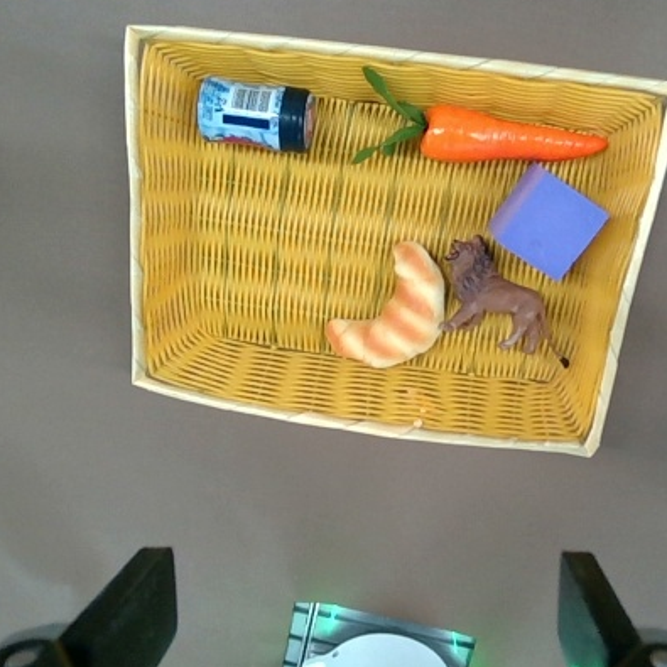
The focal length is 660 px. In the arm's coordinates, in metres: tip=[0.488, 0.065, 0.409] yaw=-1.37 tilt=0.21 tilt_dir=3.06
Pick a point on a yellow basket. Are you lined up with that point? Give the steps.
Yellow basket: pixel (262, 245)
Where the gripper would land: (426, 256)
Gap right in the image ≈ -0.139 m
Gap up in the image ≈ 0.005 m
Image right, in the arm's axes = (cos(yaw), sin(yaw)) = (cos(-1.37), sin(-1.37)) = (0.199, -0.980)
Image up, in the arm's axes = (-sin(yaw), cos(yaw)) = (0.980, 0.199)
Move = gap right × image right + gap up × image up = -0.139 × (0.199, -0.980) + 0.005 × (0.980, 0.199) = (-0.023, 0.137) m
Goal = tip + move = (0.488, 0.065) + (-0.023, 0.137) = (0.465, 0.202) m
Length of the move = √((-0.023)² + 0.137²) = 0.139 m
Lined up (within 0.02 m)? 0.139 ≥ 0.02, so no
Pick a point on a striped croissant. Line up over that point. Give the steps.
Striped croissant: pixel (404, 330)
Where the gripper would land: (426, 256)
Gap right in the image ≈ -0.018 m
Gap up in the image ≈ -0.058 m
Image right, in the arm's axes = (cos(yaw), sin(yaw)) = (cos(-1.37), sin(-1.37)) = (0.199, -0.980)
Image up, in the arm's axes = (-sin(yaw), cos(yaw)) = (0.980, 0.199)
Move = gap right × image right + gap up × image up = -0.018 × (0.199, -0.980) + (-0.058) × (0.980, 0.199) = (-0.060, 0.006) m
Goal = tip + move = (0.488, 0.065) + (-0.060, 0.006) = (0.428, 0.071) m
Length of the move = √((-0.060)² + 0.006²) = 0.060 m
Lined up before moving (within 0.02 m)? 0.060 ≥ 0.02, so no
